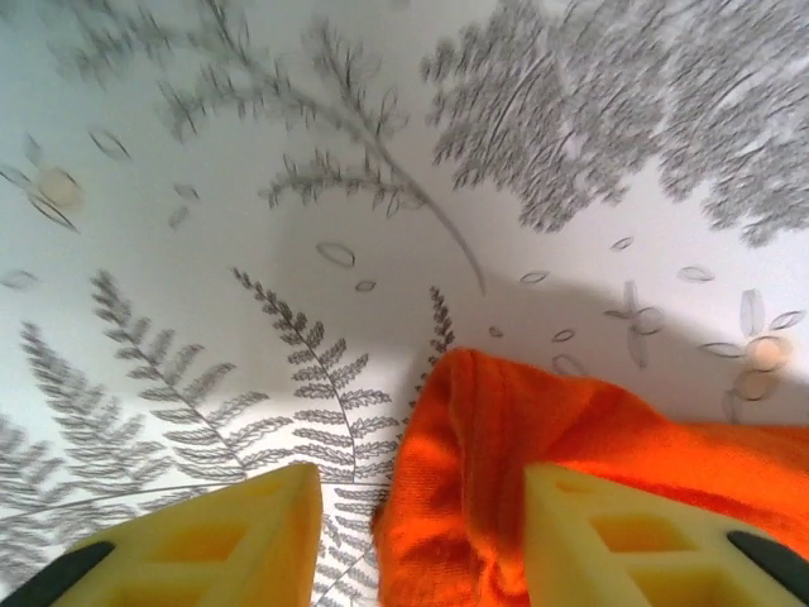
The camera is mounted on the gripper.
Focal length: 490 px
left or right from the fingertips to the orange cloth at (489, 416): Right
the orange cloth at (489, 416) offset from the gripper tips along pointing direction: 0.010m
